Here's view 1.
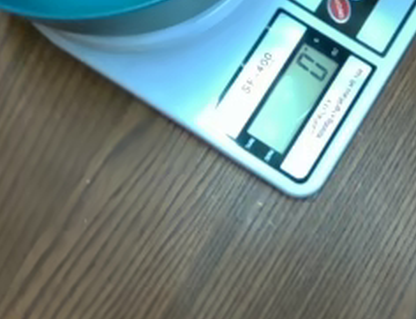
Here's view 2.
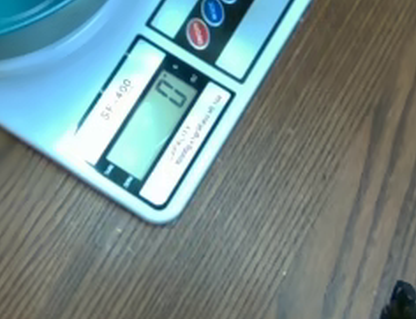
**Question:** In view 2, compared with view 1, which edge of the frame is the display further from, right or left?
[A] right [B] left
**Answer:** A

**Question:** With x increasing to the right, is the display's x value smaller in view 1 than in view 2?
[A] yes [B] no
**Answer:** B

